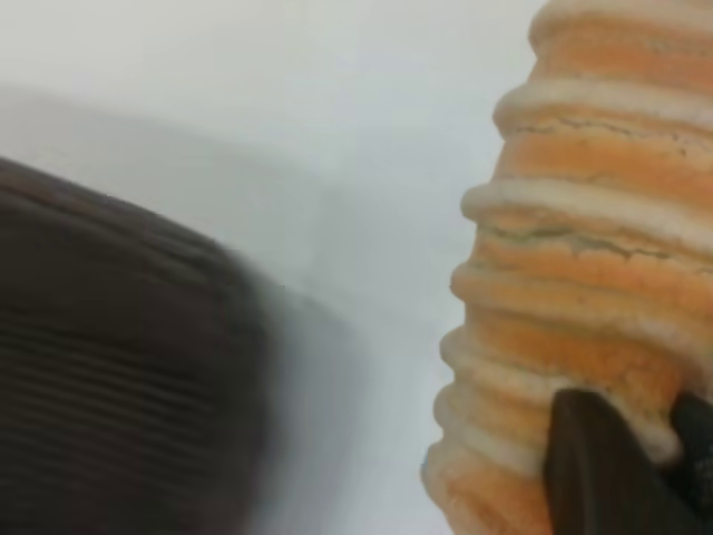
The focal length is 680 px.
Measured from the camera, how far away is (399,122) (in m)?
0.32

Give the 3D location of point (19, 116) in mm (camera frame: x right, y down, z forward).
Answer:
(-184, -87, 380)

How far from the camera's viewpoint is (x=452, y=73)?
322 millimetres

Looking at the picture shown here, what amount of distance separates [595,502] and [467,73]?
263mm

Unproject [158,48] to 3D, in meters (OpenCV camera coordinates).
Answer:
(-0.103, -0.120, 0.365)

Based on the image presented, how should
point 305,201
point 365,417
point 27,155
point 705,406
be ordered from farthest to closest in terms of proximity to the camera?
point 27,155 → point 305,201 → point 365,417 → point 705,406

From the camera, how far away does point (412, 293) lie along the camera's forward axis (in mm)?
301

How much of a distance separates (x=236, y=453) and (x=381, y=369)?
2.85 inches

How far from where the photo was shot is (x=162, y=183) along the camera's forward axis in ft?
1.14

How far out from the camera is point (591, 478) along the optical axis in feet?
0.31

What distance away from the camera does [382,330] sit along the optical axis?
30.0cm

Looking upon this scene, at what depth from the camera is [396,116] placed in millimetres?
324

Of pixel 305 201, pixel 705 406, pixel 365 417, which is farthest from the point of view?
pixel 305 201

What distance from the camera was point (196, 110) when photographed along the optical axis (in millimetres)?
352

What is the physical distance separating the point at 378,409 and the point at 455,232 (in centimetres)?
8.5

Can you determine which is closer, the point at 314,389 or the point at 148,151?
the point at 314,389

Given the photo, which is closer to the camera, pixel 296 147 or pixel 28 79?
pixel 296 147

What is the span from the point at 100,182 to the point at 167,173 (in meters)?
0.04

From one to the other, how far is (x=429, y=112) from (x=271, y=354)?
0.445ft

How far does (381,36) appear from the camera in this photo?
1.100 ft

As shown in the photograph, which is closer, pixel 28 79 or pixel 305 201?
pixel 305 201

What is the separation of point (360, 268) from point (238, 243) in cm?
6.3

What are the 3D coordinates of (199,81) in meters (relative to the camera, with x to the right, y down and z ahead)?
(-0.079, -0.100, 0.355)
